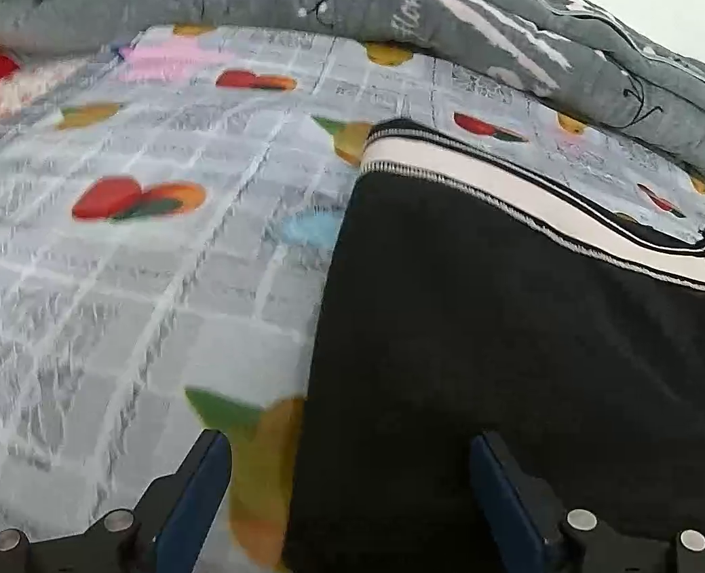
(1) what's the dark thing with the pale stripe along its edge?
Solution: it's a piece of black fabric, maybe a folded garment.
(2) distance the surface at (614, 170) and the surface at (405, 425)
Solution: About 17.8 inches, straight-line.
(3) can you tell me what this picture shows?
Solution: a gripper's two fingers are over a black cloth with a light band, lying on a fruit-patterned sheet with a bunched grey fabric behind it.
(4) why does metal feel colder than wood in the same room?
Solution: metal conducts heat away from your hand faster than wood does.
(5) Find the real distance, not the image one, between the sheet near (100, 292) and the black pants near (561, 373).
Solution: About 7.6 inches.
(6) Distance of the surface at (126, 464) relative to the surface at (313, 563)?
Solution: Best guess: 2.7 inches.
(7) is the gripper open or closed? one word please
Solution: open
